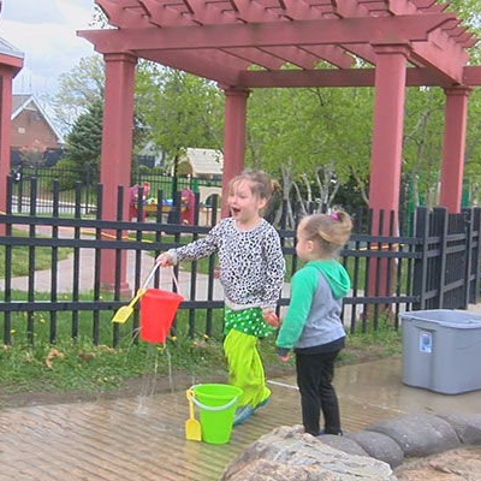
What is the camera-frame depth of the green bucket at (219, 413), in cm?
427.3
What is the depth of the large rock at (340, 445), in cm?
358.8
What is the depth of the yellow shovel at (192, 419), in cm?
432.4
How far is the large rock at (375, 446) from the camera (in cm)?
374.4
